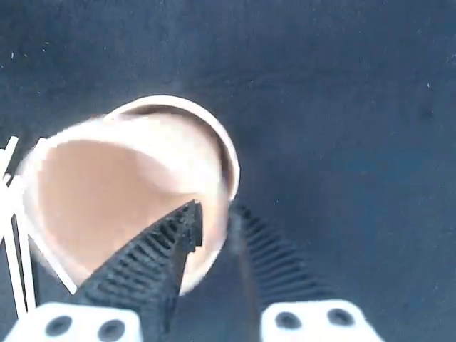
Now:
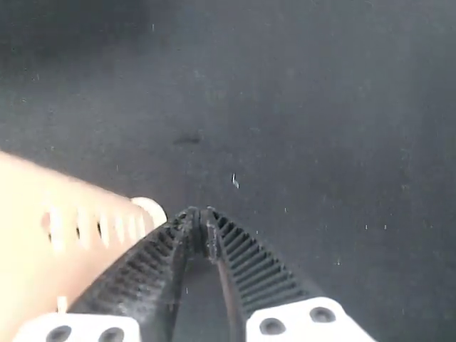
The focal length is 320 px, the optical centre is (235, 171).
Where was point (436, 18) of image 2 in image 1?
out of view
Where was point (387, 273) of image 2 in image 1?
out of view
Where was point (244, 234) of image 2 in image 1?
on the gripper
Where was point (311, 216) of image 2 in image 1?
out of view
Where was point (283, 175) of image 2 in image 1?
out of view
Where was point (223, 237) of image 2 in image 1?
on the gripper
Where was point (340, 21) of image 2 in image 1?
out of view
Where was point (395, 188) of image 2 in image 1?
out of view
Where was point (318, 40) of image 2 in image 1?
out of view
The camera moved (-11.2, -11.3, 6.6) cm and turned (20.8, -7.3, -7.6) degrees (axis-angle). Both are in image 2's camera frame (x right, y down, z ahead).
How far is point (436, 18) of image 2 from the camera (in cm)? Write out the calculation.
Match in image 1: out of view, so can't triangulate
Depth by eye: about 22.6 cm
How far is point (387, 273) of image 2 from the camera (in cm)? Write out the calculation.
Match in image 1: out of view, so can't triangulate
Depth by eye: about 19.9 cm
